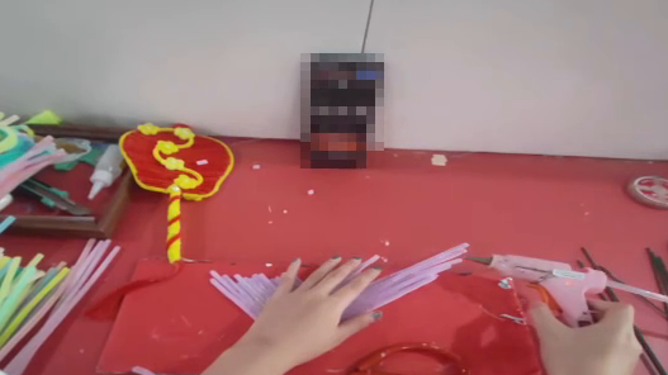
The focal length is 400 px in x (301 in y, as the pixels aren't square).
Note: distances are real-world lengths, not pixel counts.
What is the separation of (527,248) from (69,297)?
19.84 inches

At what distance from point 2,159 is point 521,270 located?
1.820 feet

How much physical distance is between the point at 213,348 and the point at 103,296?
135 mm

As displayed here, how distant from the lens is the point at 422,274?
0.40 metres

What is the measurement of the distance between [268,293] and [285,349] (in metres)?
0.10

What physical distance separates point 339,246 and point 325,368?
176mm

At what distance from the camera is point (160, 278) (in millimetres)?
382

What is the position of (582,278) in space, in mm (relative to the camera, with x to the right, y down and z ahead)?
(232, 114, 369)

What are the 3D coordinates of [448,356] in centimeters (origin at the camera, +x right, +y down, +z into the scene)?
(10.5, 20.1, 33.1)

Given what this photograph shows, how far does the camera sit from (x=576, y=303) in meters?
0.35

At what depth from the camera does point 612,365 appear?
274 millimetres

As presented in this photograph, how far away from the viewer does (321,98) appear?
0.50 meters

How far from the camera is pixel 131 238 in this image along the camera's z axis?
1.411 feet

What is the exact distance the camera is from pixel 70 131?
56.3 centimetres

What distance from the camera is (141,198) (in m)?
0.48

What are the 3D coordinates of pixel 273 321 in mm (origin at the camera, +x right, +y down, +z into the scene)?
(-50, 147, 308)

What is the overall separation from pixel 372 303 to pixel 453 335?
86 millimetres

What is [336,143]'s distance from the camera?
0.57 meters
